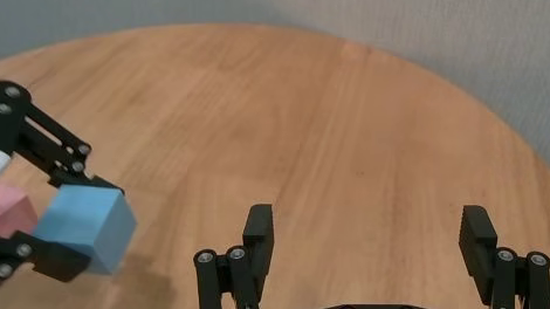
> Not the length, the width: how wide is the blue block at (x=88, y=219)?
4.3cm
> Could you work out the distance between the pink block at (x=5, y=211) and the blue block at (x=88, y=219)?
11.1cm
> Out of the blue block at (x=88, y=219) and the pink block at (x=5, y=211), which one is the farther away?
the pink block
